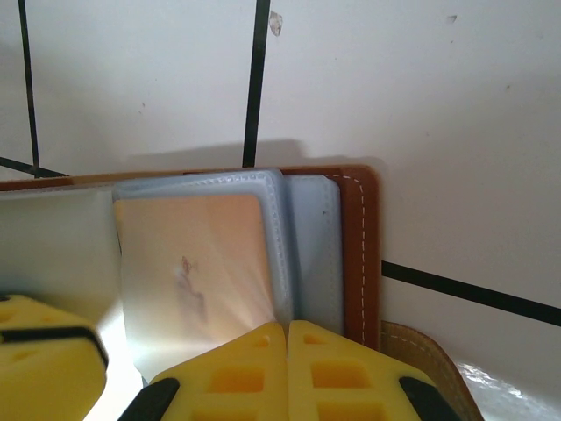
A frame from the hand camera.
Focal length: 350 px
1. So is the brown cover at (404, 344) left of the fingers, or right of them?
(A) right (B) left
A
